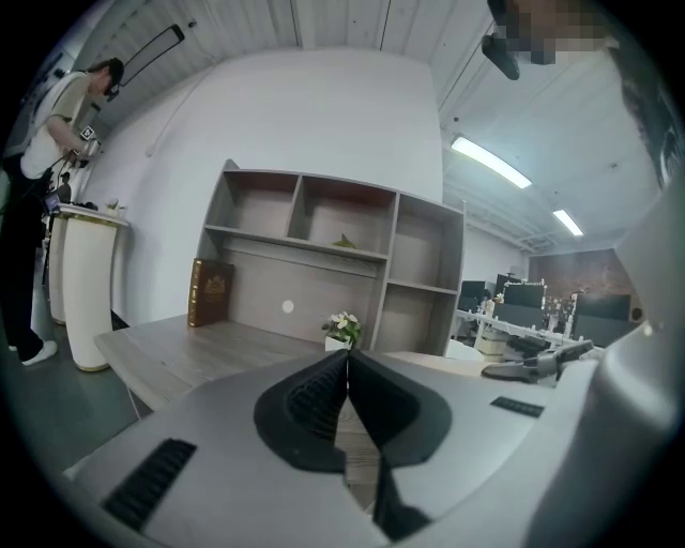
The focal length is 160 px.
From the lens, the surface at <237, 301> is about 21.9 in away.
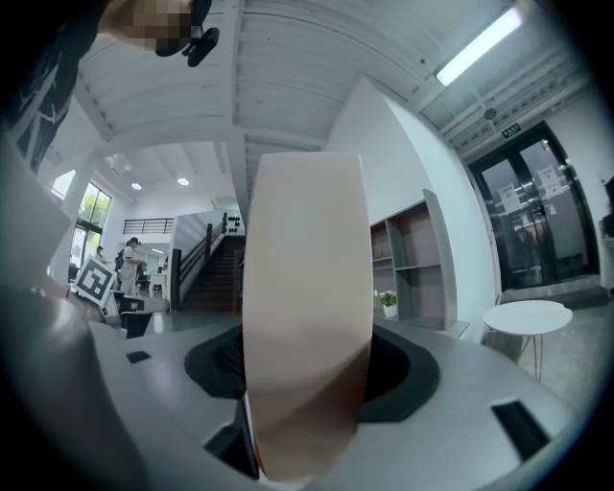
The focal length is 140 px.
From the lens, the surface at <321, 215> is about 3.0 in away.
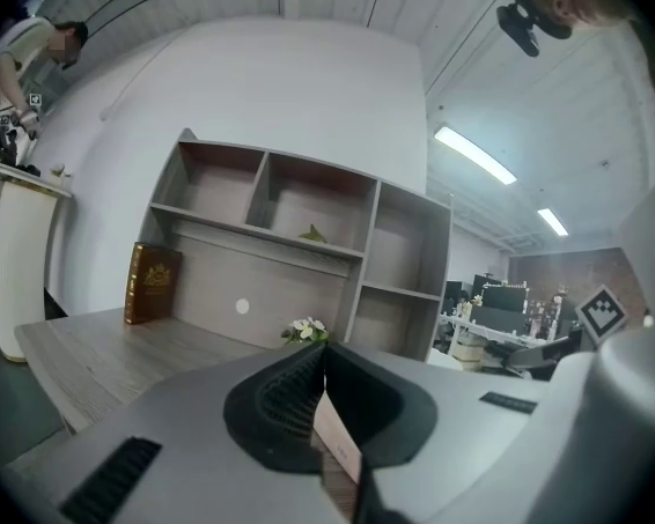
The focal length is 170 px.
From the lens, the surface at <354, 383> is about 3.0 in away.
